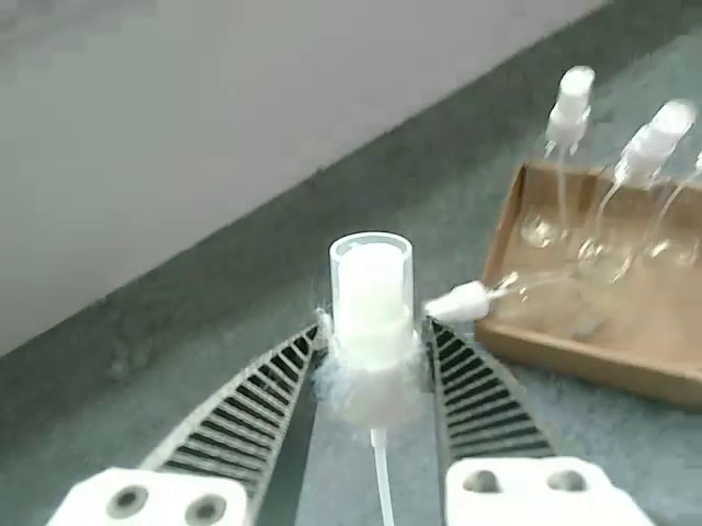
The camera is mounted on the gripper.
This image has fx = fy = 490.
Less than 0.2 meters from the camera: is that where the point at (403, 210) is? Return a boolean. false
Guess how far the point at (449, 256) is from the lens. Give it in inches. 16.5
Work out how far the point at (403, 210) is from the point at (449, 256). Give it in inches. 2.6
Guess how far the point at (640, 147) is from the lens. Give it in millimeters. 284
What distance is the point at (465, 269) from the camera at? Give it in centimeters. 40.9
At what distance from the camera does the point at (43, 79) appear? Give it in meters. 0.340
